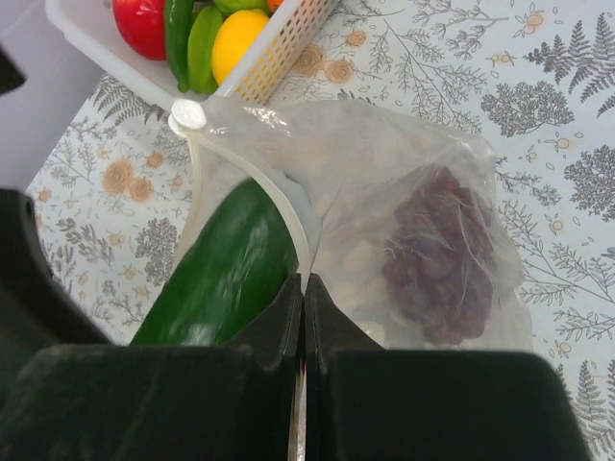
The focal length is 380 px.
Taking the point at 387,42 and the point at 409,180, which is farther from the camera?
the point at 387,42

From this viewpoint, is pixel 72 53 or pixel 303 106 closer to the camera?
pixel 303 106

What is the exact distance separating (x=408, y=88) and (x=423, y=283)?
0.195m

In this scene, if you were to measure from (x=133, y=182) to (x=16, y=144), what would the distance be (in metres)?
0.193

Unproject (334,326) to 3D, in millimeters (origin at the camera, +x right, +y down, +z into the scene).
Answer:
(7, 23, 93)

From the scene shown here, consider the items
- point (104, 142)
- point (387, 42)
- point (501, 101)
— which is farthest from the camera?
point (104, 142)

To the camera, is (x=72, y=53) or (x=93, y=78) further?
(x=93, y=78)

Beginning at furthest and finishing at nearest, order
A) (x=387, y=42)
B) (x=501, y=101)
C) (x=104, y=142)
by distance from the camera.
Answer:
(x=104, y=142) > (x=387, y=42) > (x=501, y=101)

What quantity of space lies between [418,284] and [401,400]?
285mm

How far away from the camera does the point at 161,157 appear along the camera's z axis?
444 millimetres

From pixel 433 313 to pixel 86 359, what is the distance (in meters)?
0.294

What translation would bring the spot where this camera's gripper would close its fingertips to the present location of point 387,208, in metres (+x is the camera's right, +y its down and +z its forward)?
(0.068, -0.041, 0.165)

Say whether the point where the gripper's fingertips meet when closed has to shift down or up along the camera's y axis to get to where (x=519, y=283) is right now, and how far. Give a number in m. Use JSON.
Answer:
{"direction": "down", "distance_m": 0.022}

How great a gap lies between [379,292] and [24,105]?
1.642 feet

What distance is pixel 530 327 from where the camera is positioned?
0.310m

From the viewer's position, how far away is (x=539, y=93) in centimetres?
33.5

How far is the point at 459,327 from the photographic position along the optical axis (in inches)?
11.47

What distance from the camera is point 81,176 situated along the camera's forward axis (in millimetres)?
477

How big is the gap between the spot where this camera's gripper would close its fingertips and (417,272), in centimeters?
18.1

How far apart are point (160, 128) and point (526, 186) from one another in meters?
0.396

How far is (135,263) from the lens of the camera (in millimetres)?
432

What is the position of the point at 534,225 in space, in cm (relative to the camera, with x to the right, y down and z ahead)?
(19.4, -0.8, 32.0)

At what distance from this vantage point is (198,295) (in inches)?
5.31

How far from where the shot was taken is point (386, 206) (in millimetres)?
315

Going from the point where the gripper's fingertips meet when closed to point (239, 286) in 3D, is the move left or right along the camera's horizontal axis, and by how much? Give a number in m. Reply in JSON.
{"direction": "left", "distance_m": 0.023}

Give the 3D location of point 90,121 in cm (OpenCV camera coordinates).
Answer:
(-28.2, -14.7, 48.6)

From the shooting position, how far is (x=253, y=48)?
302mm
